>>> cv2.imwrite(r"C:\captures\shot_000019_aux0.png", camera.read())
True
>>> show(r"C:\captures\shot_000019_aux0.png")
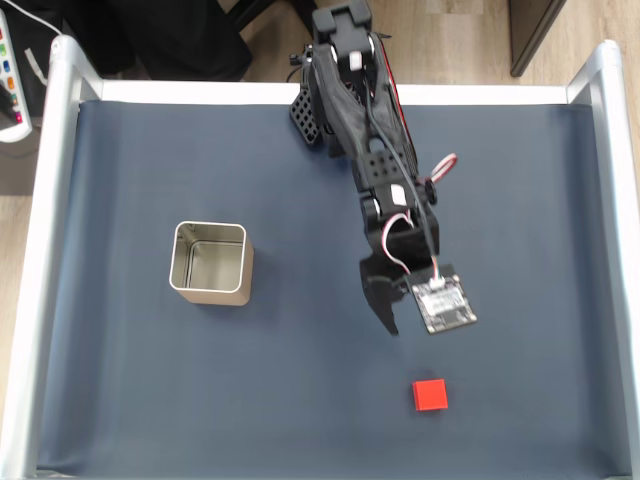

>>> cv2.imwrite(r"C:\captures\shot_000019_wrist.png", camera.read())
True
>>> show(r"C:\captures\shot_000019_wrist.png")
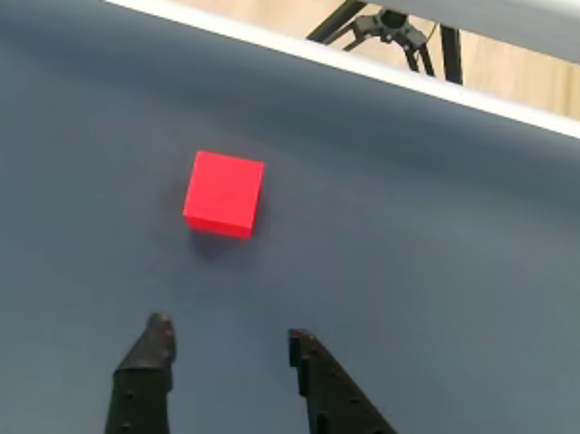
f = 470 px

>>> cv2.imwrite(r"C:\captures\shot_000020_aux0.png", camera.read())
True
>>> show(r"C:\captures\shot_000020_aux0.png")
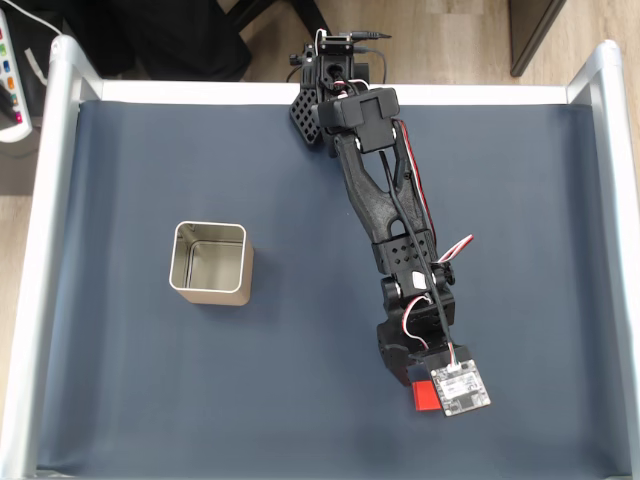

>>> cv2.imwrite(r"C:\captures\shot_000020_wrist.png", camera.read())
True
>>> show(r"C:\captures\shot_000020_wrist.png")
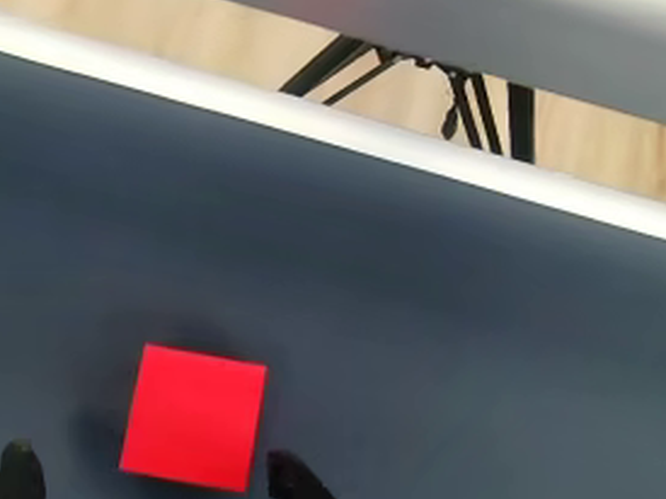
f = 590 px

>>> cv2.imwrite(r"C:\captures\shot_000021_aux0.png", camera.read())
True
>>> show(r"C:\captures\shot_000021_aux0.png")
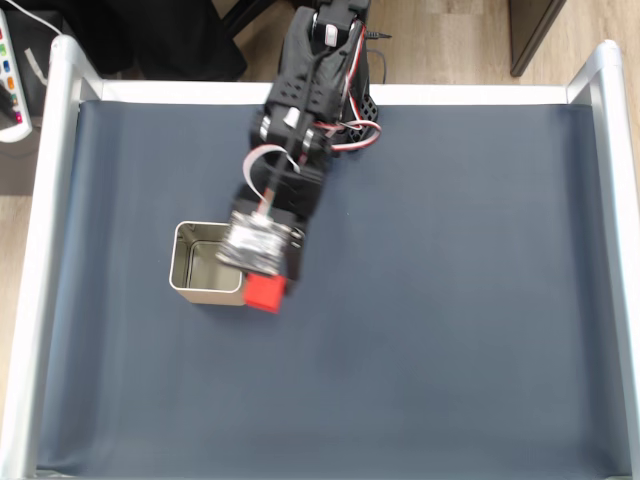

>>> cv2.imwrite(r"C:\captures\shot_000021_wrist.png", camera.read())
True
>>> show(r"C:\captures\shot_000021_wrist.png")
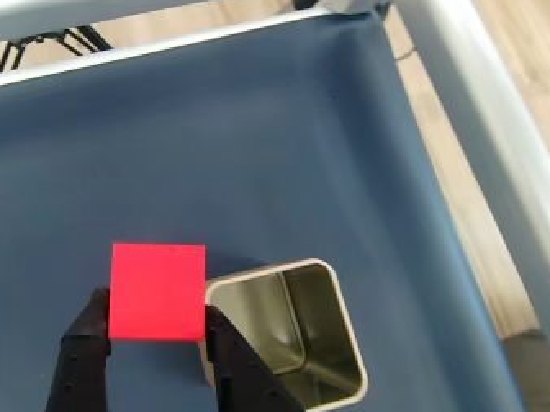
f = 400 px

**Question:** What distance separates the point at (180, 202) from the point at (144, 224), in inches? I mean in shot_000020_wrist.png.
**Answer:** 0.5 inches

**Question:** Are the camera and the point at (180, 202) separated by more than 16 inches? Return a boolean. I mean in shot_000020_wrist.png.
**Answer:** false

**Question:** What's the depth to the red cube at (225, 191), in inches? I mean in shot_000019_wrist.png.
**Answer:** 8.3 inches

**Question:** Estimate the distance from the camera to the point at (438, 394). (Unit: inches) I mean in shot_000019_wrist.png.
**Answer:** 8.5 inches

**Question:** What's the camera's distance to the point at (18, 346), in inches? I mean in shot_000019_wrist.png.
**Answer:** 8.2 inches

